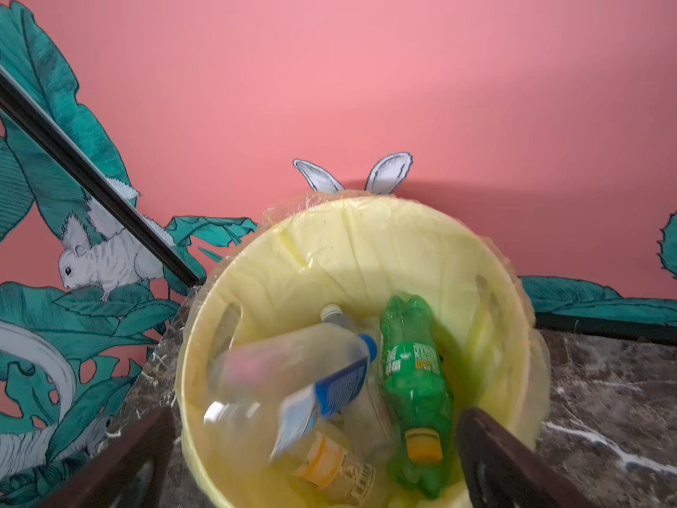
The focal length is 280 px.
Is 28 centimeters more than the distance from the fingertips to the orange-labelled bottle located at (333, 470)? (yes/no)

Yes

Does the green bottle located at (412, 387) lie on the left-hand or right-hand side of the gripper?

right

Sideways, where's the blue label compared to the fingertips? Answer in cm.

right: 2.9

The blue label — how far ahead of the fingertips along the approach axis? Answer in cm.

12.3

How much further along its pointing direction must the tool tip go to reach the level of the green bottle located at (412, 387)? Answer in cm.

13.5

